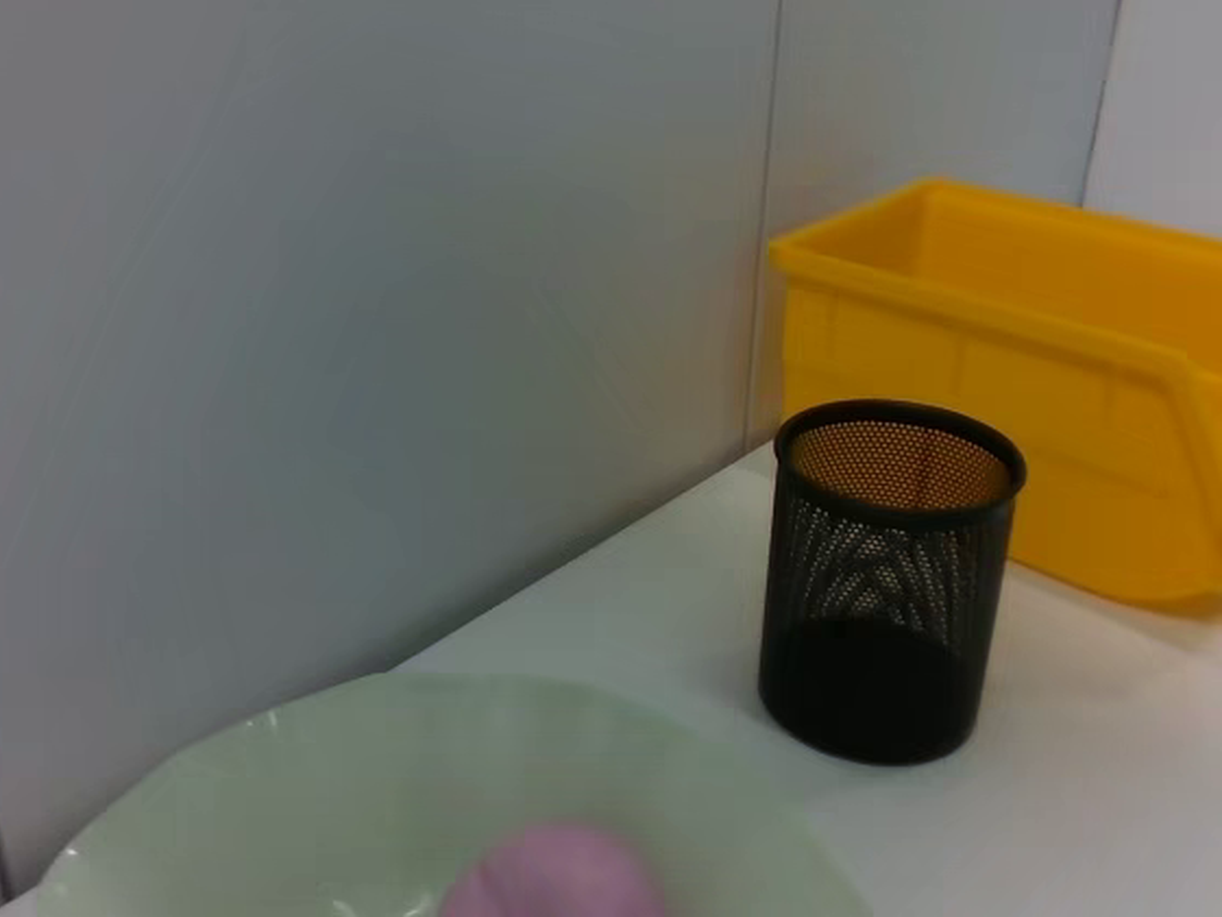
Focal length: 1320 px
depth of the pen holder
No need to be exact.
about 17 in
The pen holder width? No need to be exact.
about 3 in
What's the physical length of the pen holder? No need to be exact.
about 5 in
